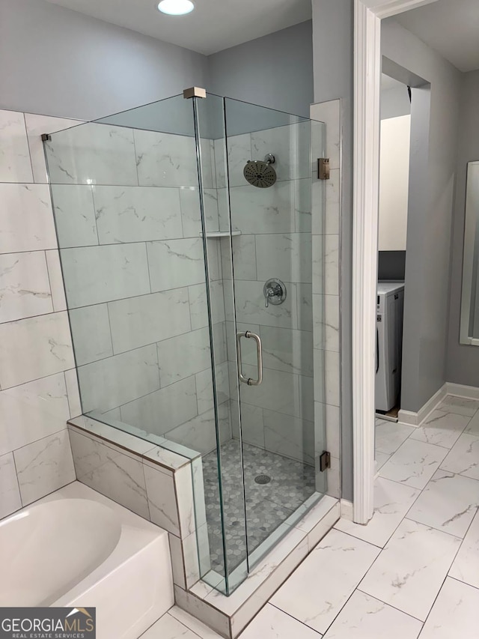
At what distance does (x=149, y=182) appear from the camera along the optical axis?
1972mm

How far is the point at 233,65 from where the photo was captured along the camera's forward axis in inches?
104

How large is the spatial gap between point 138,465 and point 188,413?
402mm

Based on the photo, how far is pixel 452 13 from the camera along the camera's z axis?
230cm

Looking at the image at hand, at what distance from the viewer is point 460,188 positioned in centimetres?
343

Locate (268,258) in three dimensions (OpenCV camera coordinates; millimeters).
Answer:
(131, -278, 1986)

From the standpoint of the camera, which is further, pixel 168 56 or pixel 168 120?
pixel 168 56

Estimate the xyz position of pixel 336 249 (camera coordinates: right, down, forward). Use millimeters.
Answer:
(452, -328, 2043)

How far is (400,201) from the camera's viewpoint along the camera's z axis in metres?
3.27

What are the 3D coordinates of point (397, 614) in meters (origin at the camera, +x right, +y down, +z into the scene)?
(0.62, 1.16, 1.72)

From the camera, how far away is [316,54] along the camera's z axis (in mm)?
1942

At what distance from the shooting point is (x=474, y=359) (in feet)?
11.8

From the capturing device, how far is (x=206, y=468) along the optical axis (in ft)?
5.72

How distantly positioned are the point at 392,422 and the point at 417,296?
978 millimetres

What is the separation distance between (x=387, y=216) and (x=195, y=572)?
274cm

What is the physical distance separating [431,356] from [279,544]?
2054 millimetres

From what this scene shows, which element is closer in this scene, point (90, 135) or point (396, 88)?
point (90, 135)

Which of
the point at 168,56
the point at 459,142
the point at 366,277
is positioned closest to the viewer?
the point at 366,277

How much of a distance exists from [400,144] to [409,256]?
84 cm

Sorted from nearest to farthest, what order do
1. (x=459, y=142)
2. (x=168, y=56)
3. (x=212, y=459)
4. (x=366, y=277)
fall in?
(x=212, y=459) → (x=366, y=277) → (x=168, y=56) → (x=459, y=142)

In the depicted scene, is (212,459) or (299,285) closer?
(212,459)

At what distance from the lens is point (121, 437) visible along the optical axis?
1.98 meters

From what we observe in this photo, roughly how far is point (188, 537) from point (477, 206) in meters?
3.16
